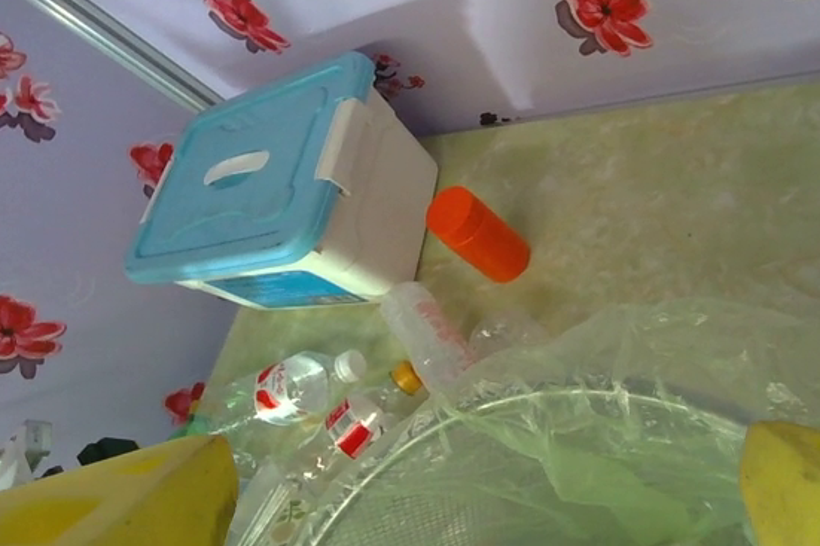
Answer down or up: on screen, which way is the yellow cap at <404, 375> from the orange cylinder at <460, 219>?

down

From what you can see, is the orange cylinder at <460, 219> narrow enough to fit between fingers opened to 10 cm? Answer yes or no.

Yes.

